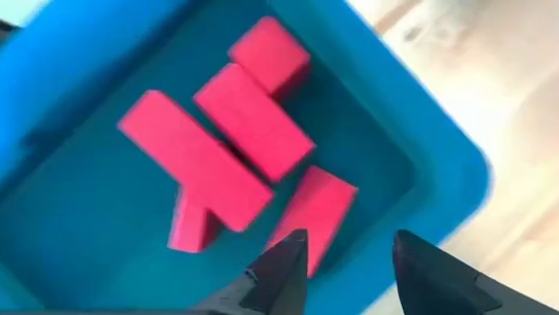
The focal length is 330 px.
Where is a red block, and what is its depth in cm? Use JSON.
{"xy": [322, 200], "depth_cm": 18.8}
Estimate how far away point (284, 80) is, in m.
0.170
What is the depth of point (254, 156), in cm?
17.1
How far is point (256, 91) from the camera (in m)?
0.168
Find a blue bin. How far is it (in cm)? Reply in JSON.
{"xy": [101, 50], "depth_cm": 17.1}
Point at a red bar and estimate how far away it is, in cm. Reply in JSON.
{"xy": [196, 225], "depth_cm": 17.2}
